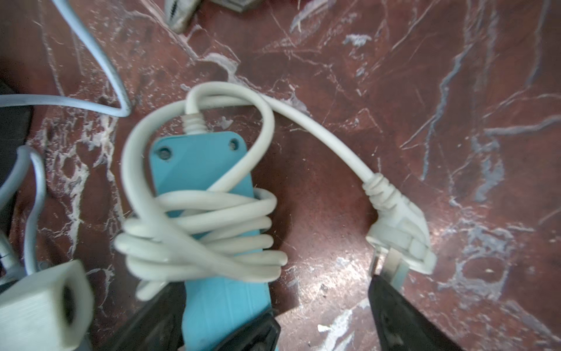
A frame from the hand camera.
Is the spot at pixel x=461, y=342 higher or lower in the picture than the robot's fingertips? lower
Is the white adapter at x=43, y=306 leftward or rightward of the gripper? left
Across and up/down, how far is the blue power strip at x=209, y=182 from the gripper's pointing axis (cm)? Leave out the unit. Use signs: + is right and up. (-3.6, 3.7)
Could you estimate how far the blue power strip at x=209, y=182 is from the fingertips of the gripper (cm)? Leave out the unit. 5.9
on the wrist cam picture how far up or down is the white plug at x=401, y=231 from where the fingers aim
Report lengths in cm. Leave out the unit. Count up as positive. 1.3
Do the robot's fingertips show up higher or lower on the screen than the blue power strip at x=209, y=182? lower
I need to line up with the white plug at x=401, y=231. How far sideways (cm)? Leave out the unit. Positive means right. 6.8
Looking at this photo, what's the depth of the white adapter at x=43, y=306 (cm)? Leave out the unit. 8.5
